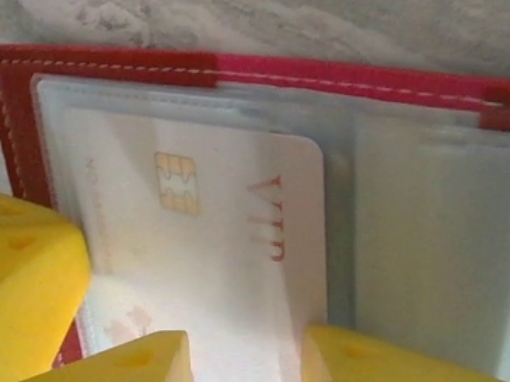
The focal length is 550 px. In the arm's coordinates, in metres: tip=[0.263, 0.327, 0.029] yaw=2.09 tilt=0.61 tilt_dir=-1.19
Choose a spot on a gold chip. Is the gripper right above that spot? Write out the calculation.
Gold chip: pixel (177, 184)
Going straight down, the gripper lands at: (270, 330)
Offset right in the image ≈ -0.018 m
Offset up in the image ≈ 0.025 m
Image right, in the arm's axes = (cos(yaw), sin(yaw)) = (cos(2.09), sin(2.09)) = (-0.496, 0.868)
Image up, in the arm's axes = (-sin(yaw), cos(yaw)) = (-0.868, -0.496)
Move = offset right · image right + offset up · image up = -0.018 · (-0.496, 0.868) + 0.025 · (-0.868, -0.496) = (-0.013, -0.028) m
New position = tip + move = (0.263, 0.327) + (-0.013, -0.028) = (0.250, 0.299) m
Distance to move = √((-0.013)² + (-0.028)²) = 0.031 m
Lined up (within 0.02 m)? 0.031 ≥ 0.02, so no
